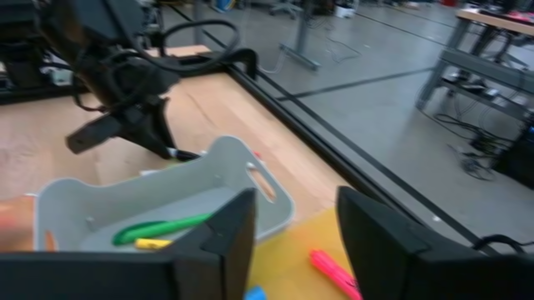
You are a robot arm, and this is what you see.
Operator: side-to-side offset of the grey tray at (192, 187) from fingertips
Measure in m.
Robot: 0.104 left
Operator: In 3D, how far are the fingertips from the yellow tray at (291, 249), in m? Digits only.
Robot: 0.169
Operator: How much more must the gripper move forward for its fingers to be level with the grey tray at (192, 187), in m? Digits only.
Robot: 0.198
